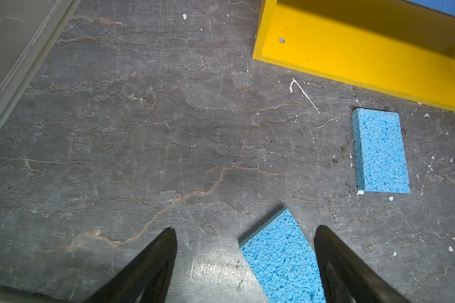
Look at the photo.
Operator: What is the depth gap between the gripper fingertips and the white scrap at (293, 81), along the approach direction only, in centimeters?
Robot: 23.4 cm.
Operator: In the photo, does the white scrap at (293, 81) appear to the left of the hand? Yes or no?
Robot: No.
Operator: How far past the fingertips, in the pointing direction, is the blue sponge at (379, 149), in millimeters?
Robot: 169 mm.
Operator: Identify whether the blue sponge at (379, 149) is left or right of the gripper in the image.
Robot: Right.
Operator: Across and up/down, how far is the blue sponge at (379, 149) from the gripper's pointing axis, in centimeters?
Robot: Right 20.9 cm / down 4.3 cm.
